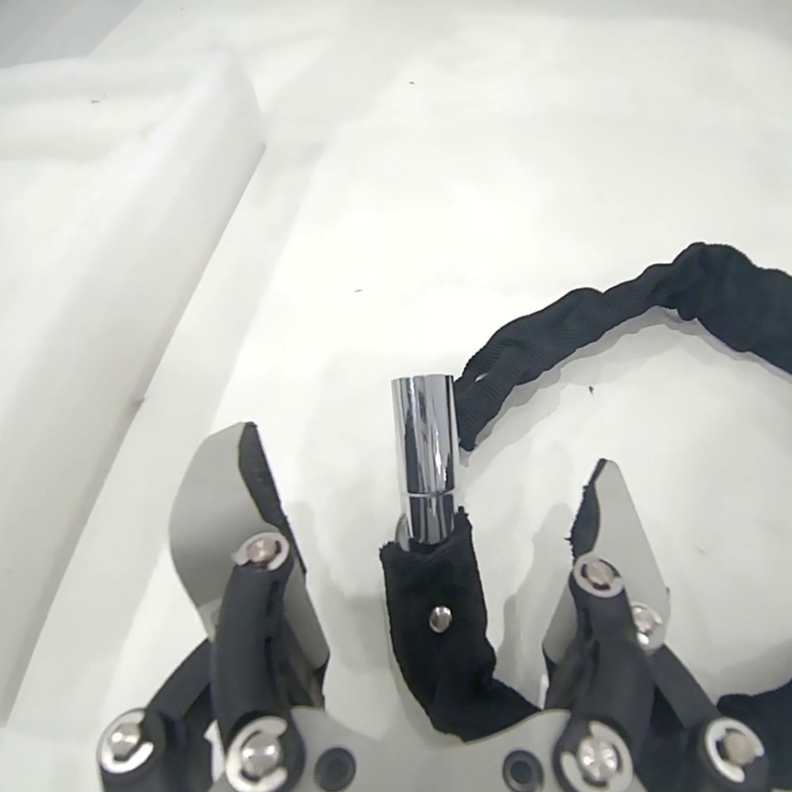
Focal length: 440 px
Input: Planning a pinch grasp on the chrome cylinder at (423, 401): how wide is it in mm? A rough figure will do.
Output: 17 mm.
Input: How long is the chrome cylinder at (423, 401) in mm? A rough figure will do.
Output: 47 mm.
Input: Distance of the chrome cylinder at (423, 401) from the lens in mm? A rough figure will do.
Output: 122 mm.
